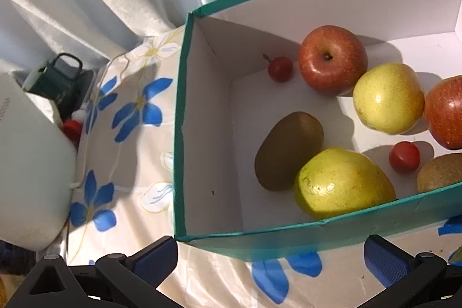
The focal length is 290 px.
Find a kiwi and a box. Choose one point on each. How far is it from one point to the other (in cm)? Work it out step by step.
Kiwi: at (296, 138), depth ≈ 23.0 cm
Box: at (441, 15), depth ≈ 25.0 cm
Offset in the image plane ≈ 22.2 cm
Depth offset = 25.0 - 23.0 = 2.0 cm
Distance = sqrt(offset in the image plane^2 + depth offset^2) = sqrt(22.2^2 + 2.0^2) = 22.3 cm
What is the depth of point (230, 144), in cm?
27.7
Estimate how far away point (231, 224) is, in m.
0.230
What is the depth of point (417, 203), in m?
0.127
